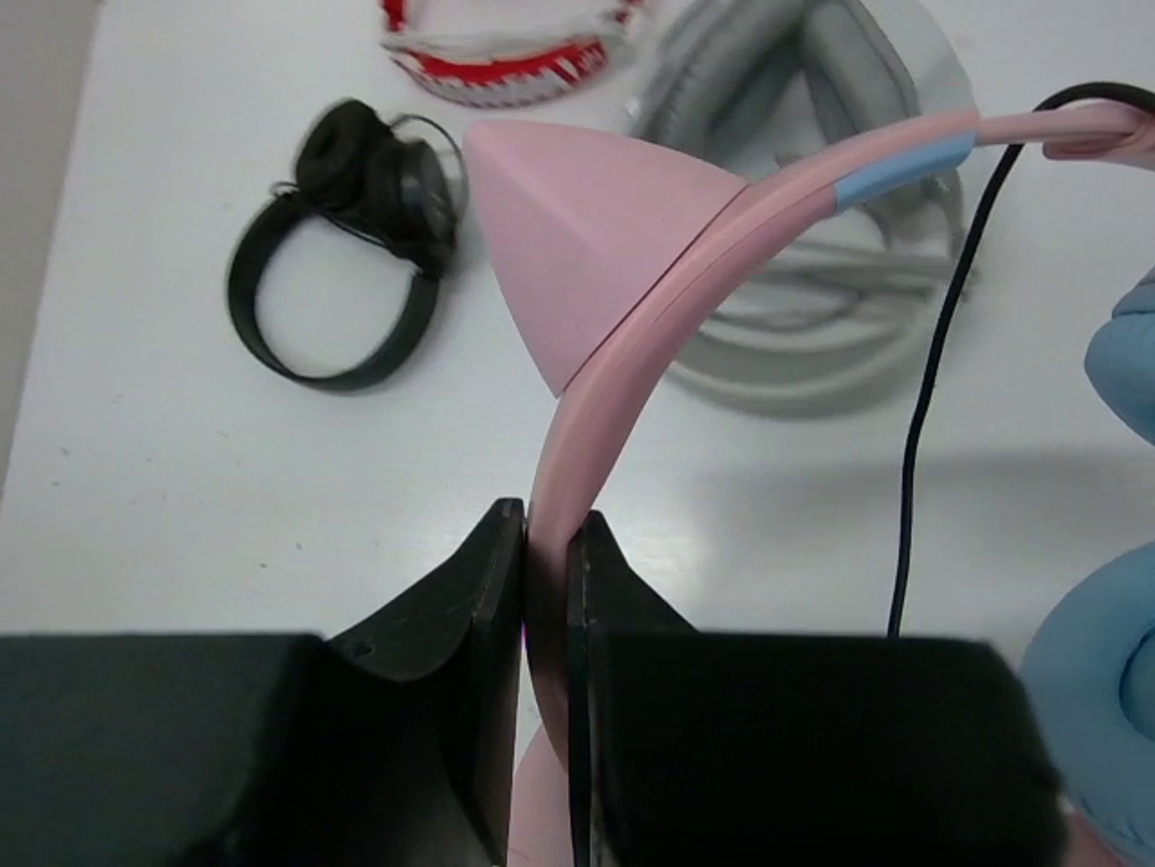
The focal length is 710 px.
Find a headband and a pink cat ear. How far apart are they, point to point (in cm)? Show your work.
Headband: pixel (479, 71), depth ≈ 44.1 cm
Pink cat ear: pixel (587, 212), depth ≈ 11.6 cm
Gap in the image plane ≈ 20.3 cm
Depth gap = 44.1 - 11.6 = 32.5 cm
Straight-line distance = √(gap in the image plane² + depth gap²) = √(20.3² + 32.5²) = 38.3 cm
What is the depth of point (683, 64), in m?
0.334
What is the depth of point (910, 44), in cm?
30.7
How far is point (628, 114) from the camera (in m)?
0.349
